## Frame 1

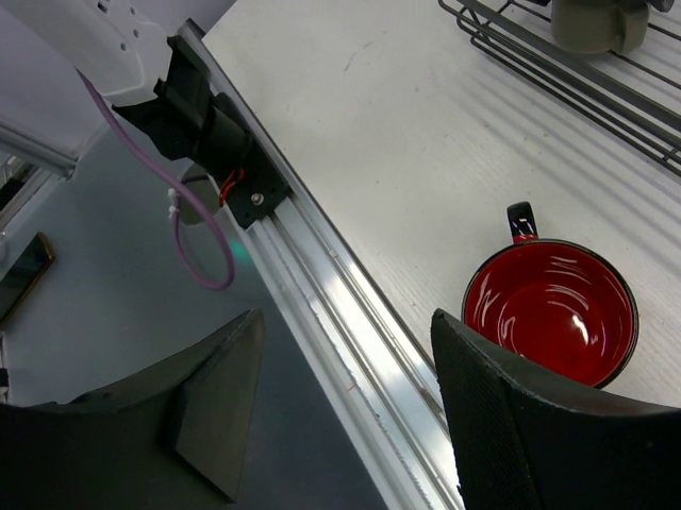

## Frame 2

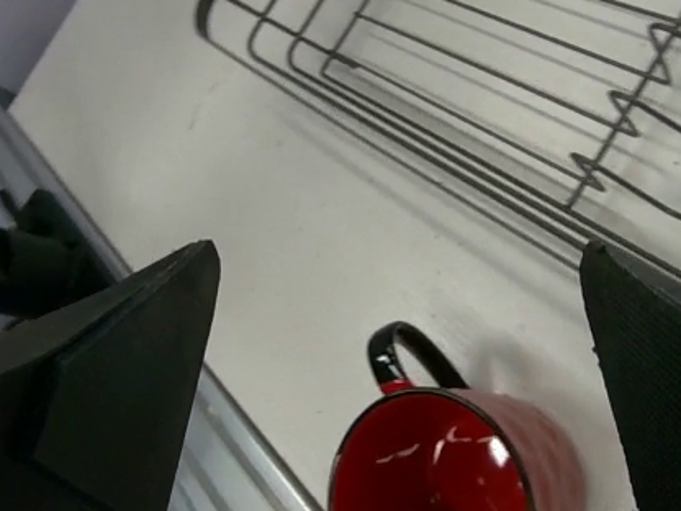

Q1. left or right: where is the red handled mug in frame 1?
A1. right

